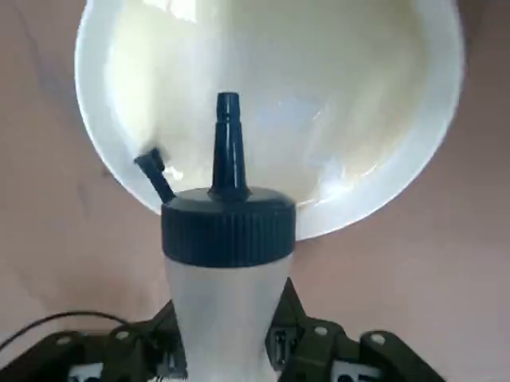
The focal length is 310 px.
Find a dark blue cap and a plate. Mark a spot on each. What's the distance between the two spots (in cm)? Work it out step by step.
Dark blue cap: pixel (229, 228), depth ≈ 9.1 cm
Plate: pixel (358, 120), depth ≈ 17.0 cm
Gap in the image plane ≈ 8.2 cm
Depth gap = 17.0 - 9.1 = 7.9 cm
Distance = √(gap in the image plane² + depth gap²) = √(8.2² + 7.9²) = 11.4 cm
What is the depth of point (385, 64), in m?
0.143
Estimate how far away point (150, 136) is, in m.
0.179
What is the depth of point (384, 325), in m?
0.378
